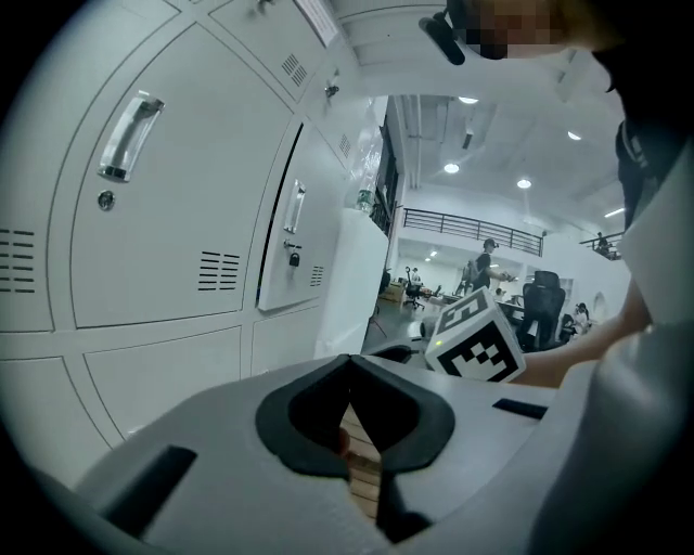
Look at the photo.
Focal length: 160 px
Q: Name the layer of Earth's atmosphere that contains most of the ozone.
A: Most of the ozone is found in the stratosphere.
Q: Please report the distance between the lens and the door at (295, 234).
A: Approximately 14.0 inches
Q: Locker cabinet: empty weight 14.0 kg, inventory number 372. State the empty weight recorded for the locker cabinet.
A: The recorded empty weight of the locker cabinet is 14.0 kg.
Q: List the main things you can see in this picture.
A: In view are pale lockers with handles, a gripper with black jaws, a white cube with black-and-white markers, an office chair, a railing, ceiling lights and several people.
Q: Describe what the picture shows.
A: A fisheye view looks past a gripper's black jaws toward a row of pale lockers, with a person close by on the right and a bright open office with more people in the background.
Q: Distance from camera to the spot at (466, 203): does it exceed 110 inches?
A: Yes
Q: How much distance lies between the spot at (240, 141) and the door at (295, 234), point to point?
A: Approximately 8.4 inches
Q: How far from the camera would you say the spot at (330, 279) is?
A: Approximately 23.4 inches
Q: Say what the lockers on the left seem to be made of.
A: They seem to be made of painted metal.
